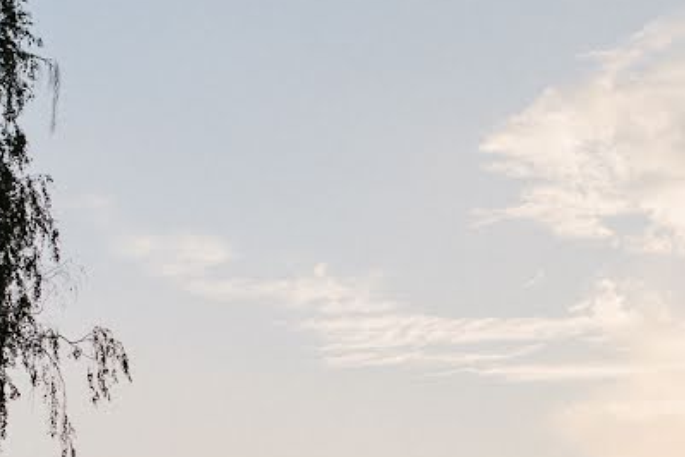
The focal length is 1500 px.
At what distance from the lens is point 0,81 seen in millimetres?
29916

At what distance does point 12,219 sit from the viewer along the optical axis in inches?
1130

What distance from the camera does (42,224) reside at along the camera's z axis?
2904cm

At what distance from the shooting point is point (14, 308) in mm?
28399
